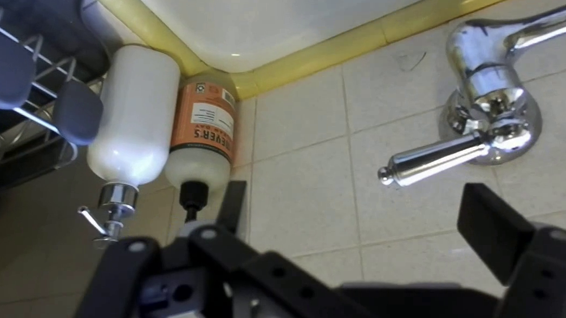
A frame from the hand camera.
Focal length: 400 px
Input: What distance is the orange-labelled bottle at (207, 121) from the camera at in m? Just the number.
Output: 0.404
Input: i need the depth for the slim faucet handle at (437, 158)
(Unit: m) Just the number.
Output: 0.226
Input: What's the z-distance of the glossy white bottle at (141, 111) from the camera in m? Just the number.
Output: 0.364
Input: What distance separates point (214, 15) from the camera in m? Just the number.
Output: 0.429
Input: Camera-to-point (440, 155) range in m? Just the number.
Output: 0.225
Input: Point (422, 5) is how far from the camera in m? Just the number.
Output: 0.386
